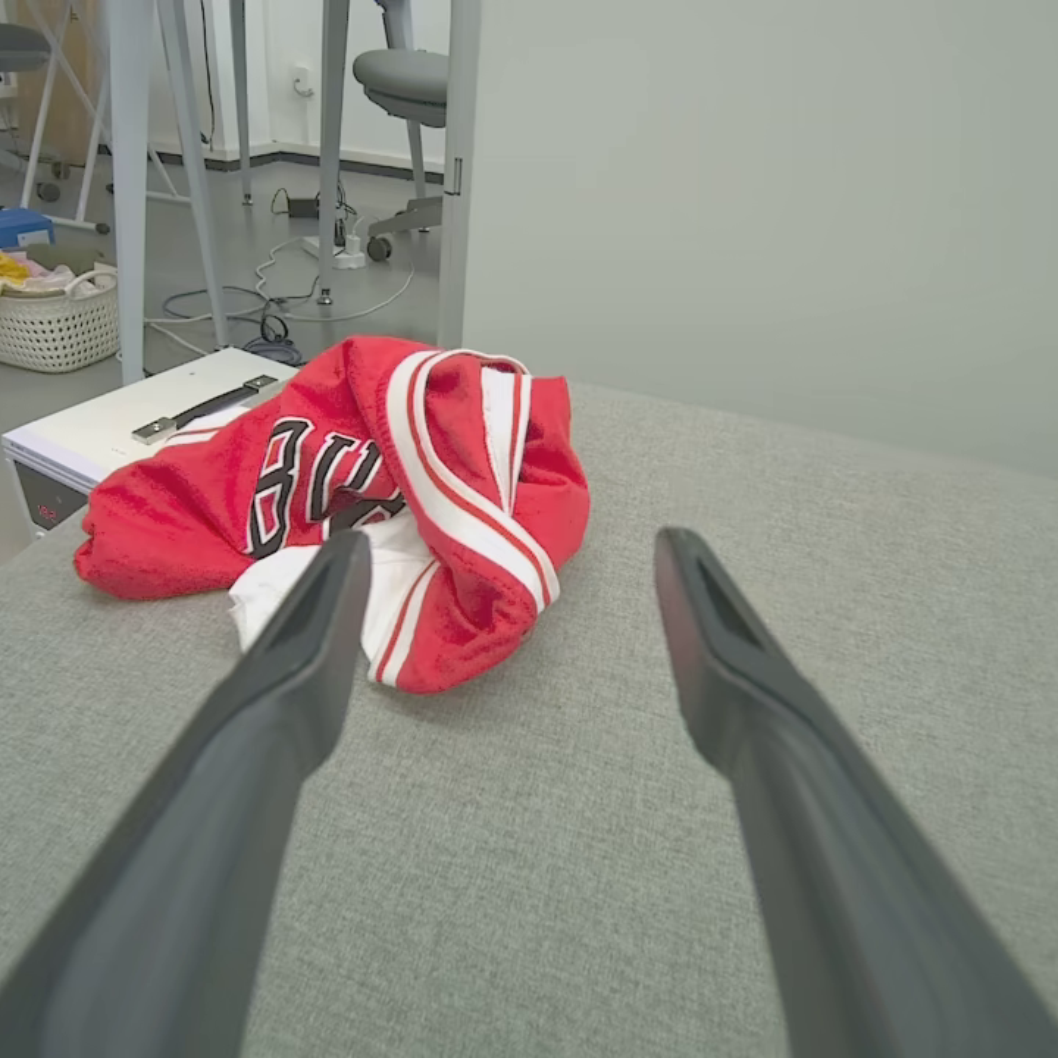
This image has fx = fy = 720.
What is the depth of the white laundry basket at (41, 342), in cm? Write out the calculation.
Physical size: about 13.5 cm
Opposite edges: (32, 294), (47, 372)
Apparent size = sqrt((47 - 32)^2 + (372 - 294)^2) = 79 px
Distance from the camera = focal length * physical size / apparent size = 720 * 13.5 / 79 = 123.0 cm
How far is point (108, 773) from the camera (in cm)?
23.1
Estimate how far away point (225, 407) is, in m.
0.85
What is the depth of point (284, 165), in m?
2.90
